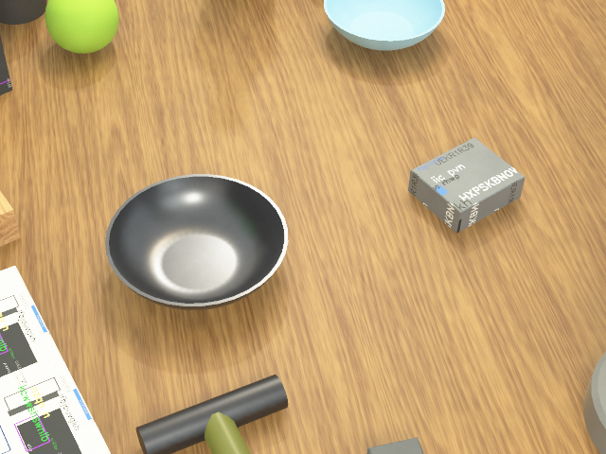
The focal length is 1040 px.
From the viewpoint of this photo, the spot at pixel column 247, row 241 is 90.1 cm away.
Looking through the camera, the bowl seen at column 196, row 241 is about 90.3 cm away.
The straight-line distance between the spot at pixel column 161, row 212 and the spot at pixel column 247, row 241 is 8.1 cm.
